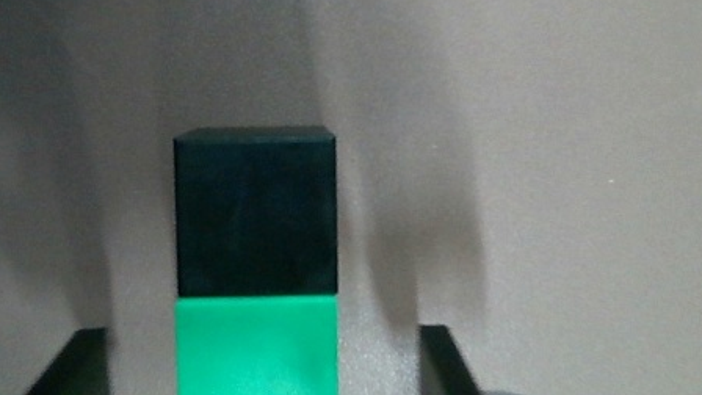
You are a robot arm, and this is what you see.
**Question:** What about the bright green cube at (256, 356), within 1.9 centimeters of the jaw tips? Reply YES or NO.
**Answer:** NO.

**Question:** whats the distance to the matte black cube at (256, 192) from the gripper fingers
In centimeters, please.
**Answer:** 6.2 centimeters.

